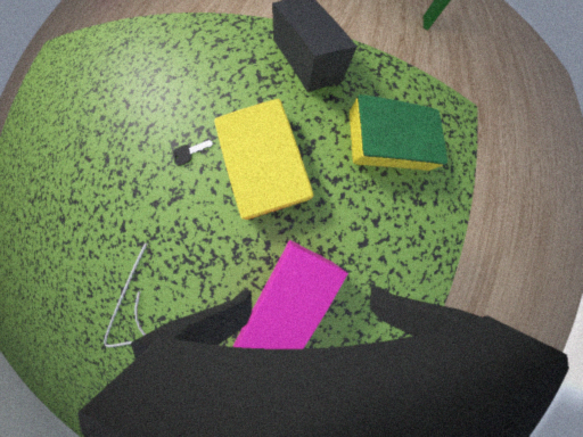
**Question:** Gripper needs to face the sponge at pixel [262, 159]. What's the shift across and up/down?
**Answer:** 40 millimetres left; 107 millimetres up

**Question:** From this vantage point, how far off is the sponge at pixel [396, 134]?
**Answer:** 213 millimetres

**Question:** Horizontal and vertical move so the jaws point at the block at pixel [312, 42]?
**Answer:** 9 millimetres right; 225 millimetres up

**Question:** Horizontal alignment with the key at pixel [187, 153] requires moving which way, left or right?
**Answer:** left

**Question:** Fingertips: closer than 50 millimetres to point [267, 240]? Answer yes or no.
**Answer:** no

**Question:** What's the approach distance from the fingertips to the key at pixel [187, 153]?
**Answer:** 114 millimetres

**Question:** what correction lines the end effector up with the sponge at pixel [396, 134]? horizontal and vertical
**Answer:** 100 millimetres right; 138 millimetres up

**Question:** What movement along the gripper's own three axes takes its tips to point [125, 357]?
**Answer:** 262 millimetres left; 161 millimetres down; 108 millimetres forward

